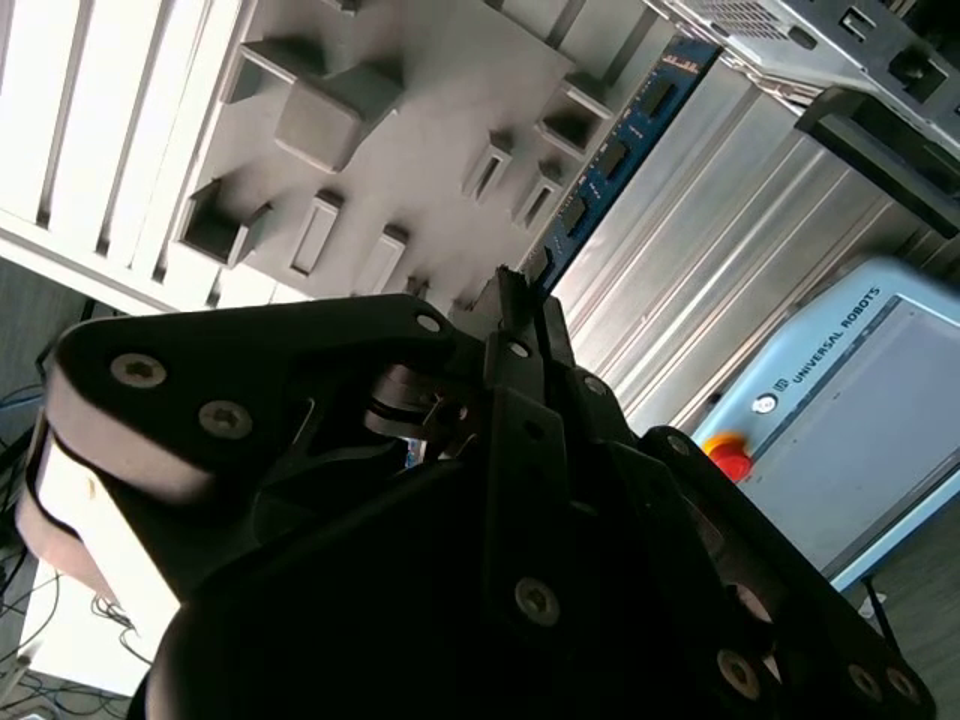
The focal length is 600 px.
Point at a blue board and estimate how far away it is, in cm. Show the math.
Pixel: (687, 59)
Opposite edges: (547, 258), (700, 40)
Span in the image = sqrt((700 - 547)^2 + (258 - 40)^2) = 266 px
Actual span: about 6.6 cm
Depth = focal length * actual span / span in the image = 600 * 6.6 / 266 = 14.9 cm
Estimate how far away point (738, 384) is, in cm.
41.5
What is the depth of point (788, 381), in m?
0.41
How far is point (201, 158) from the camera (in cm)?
37.5
